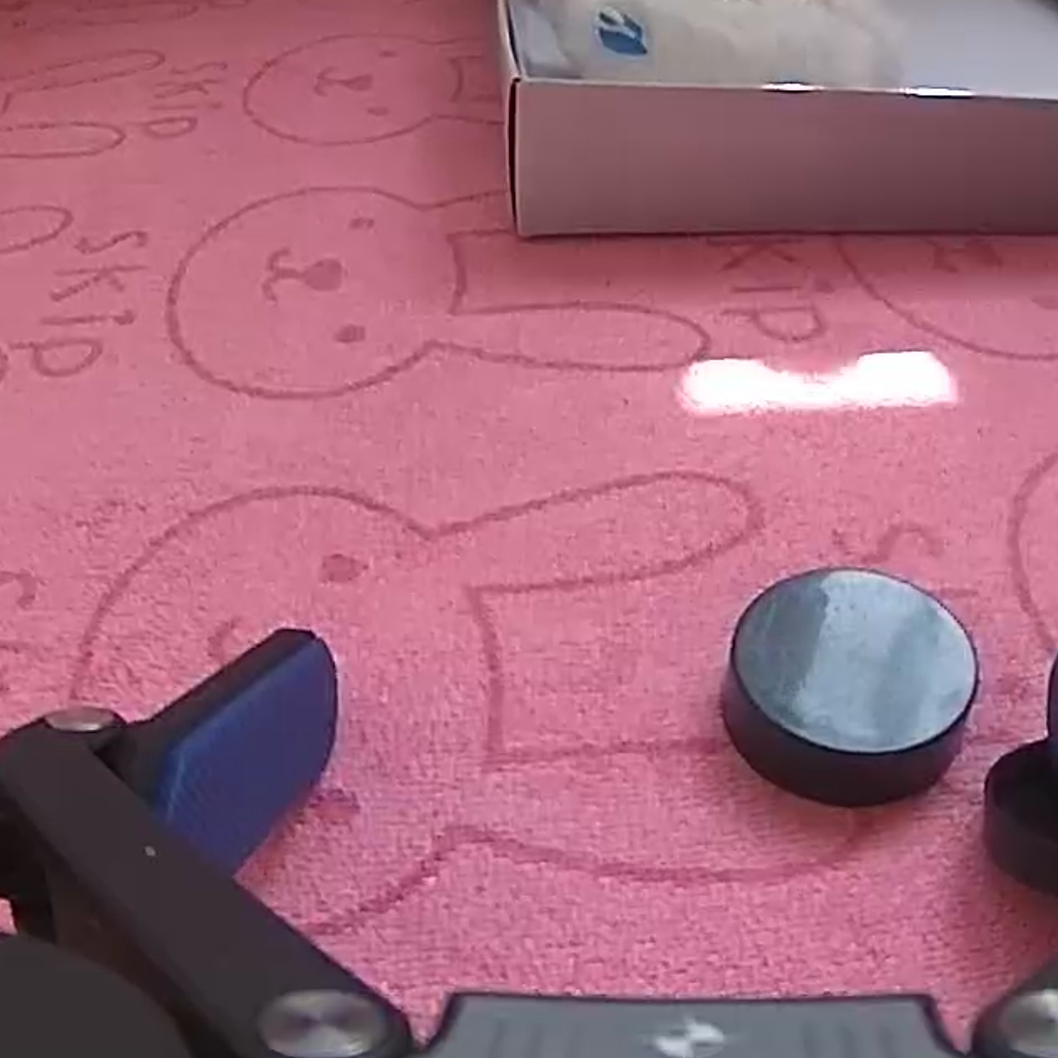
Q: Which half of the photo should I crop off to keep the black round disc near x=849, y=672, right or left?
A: Left
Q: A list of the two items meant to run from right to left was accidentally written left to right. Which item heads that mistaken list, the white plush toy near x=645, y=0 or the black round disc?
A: The white plush toy
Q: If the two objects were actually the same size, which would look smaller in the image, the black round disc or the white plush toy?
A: The white plush toy
